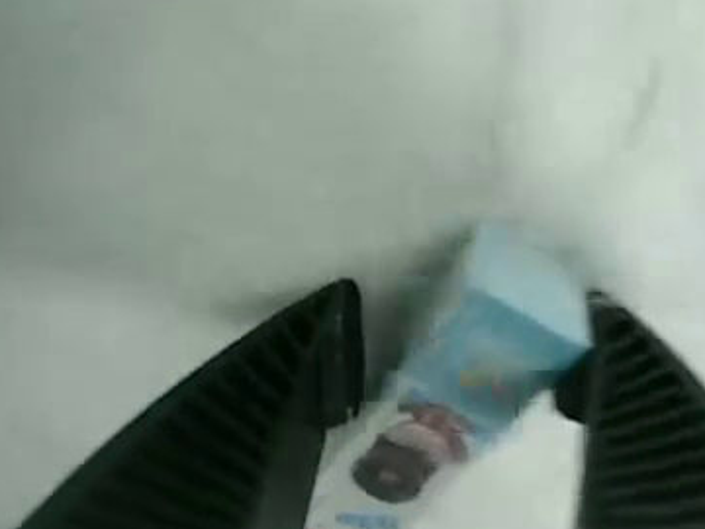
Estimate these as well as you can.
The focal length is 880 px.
[INFO] the small blue-and-white eraser located at (447, 390) camera distance: 13 cm
[INFO] the point at (376, 69) camera depth: 13 cm
[INFO] nearer to lens (the point at (245, 369) / the point at (208, 283)): the point at (245, 369)
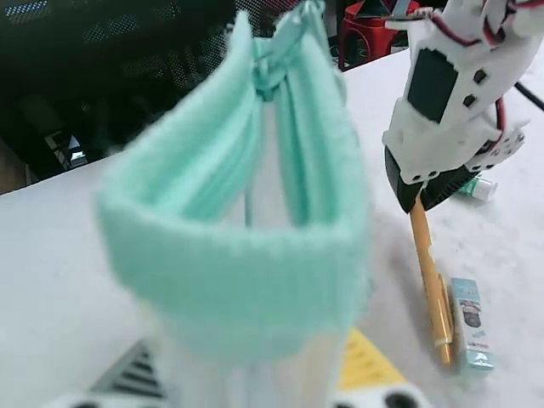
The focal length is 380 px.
[INFO] the eraser located at (470, 323) camera distance: 23 cm
[INFO] the point at (499, 373) camera depth: 22 cm
[INFO] nearer to lens (the point at (81, 251) / the point at (55, 184)): the point at (81, 251)
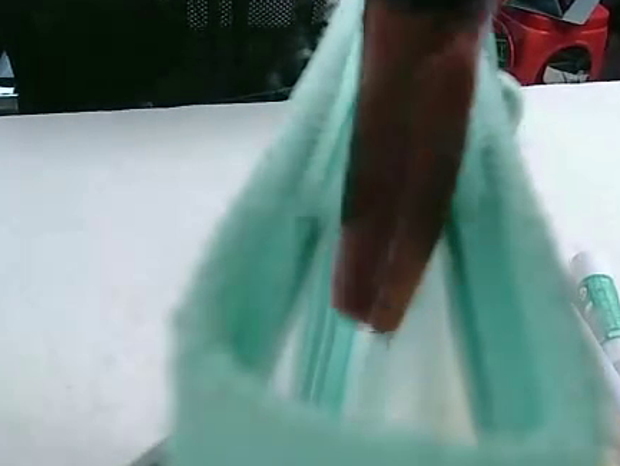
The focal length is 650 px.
[INFO] the point at (155, 374) camera distance: 30 cm
[INFO] the point at (175, 9) camera depth: 60 cm
[INFO] nearer to lens (the point at (597, 128) / the point at (42, 330)): the point at (42, 330)
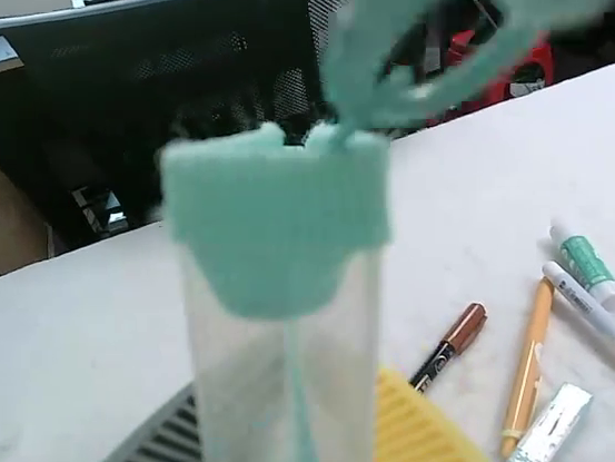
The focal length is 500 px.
[INFO] the small eraser located at (549, 422) camera distance: 25 cm
[INFO] the brown marker located at (453, 344) camera depth: 30 cm
[INFO] nearer to lens (the point at (17, 322) / the orange pen located at (526, 366)): the orange pen located at (526, 366)
